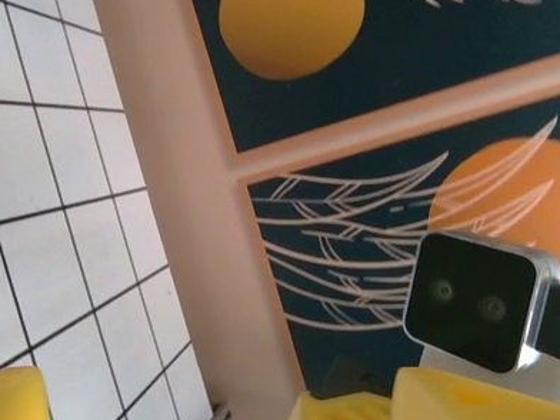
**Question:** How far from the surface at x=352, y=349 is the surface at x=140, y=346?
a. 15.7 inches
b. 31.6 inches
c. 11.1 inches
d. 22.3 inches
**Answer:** c

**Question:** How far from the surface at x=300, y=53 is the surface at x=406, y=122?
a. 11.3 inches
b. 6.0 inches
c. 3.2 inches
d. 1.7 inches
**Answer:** b

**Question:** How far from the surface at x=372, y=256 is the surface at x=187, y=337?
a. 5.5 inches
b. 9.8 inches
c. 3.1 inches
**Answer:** b

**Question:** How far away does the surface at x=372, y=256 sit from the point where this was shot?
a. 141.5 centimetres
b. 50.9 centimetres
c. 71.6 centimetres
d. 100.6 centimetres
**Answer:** c

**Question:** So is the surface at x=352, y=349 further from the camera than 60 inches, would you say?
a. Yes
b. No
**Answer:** b

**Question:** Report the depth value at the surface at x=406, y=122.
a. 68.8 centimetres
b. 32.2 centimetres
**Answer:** a

